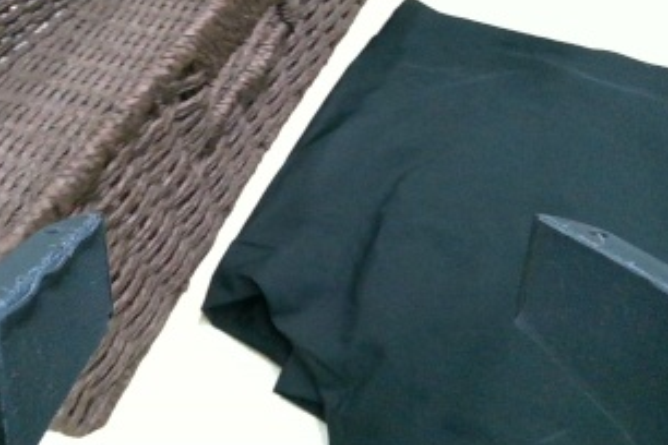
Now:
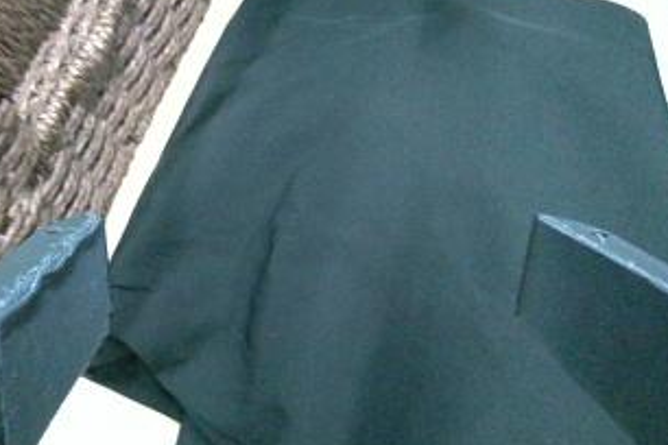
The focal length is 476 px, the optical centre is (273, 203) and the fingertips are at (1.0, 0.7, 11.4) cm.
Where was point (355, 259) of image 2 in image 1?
[448, 245]
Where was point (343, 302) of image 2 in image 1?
[435, 277]
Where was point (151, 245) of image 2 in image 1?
[280, 216]
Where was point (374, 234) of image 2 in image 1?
[464, 228]
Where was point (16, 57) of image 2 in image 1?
[219, 58]
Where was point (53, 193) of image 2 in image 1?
[211, 167]
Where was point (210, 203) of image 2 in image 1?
[330, 192]
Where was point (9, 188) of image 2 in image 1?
[189, 153]
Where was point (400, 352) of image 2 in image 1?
[478, 320]
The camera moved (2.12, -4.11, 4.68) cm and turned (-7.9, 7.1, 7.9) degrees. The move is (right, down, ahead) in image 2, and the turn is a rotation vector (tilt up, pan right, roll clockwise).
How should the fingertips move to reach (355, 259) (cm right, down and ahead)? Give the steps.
Same point in image 1: (448, 245)
Lens distortion: small
Corrected for the turn = (448, 245) rotated by (7.9, -7.1, -7.9) degrees = (383, 159)
Disparity in y = 159 − 259 = -100 px
Pixels from centre = 159 − 203 = -44 px
Depth = (focal length × move down − pixels from centre × move ahead) / disparity = (476 × (-4.11) − (-44) × 4.68) / (-100) = (-1956.36 − (-205.92)) / (-100) = -1750.44 / (-100) = 17.5 cm
Right of the camera = (x − centre x) × depth / focal length = (355 − 273) × 17.5 / 476 = 3.0 cm
Down from the camera = (y − centre y) × depth / focal length = (259 − 203) × 17.5 / 476 = 2.1 cm
From the fingertips = (right, down, depth) − fingertips = (3.0, 2.1, 17.5) − (1.0, 0.7, 11.4) = (2.0, 1.4, 6.1) cm
Between the fingers? no
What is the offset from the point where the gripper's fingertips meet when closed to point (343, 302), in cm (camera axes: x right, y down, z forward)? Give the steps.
Same point in image 1: (435, 277)
Lens distortion: small
Corrected for the turn = (435, 277) rotated by (7.9, -7.1, -7.9) degrees = (374, 192)
Disparity in y = 192 − 302 = -110 px
Pixels from centre = 192 − 203 = -11 px
Depth = (focal length × move down − pixels from centre × move ahead) / disparity = (476 × (-4.11) − (-11) × 4.68) / (-110) = (-1956.36 − (-51.48)) / (-110) = -1904.88 / (-110) = 17.3 cm
Right of the camera = (x − centre x) × depth / focal length = (343 − 273) × 17.3 / 476 = 2.5 cm
Down from the camera = (y − centre y) × depth / focal length = (302 − 203) × 17.3 / 476 = 3.6 cm
From the fingertips = (right, down, depth) − fingertips = (2.5, 3.6, 17.3) − (1.0, 0.7, 11.4) = (1.5, 2.9, 5.9) cm
Between the fingers? no
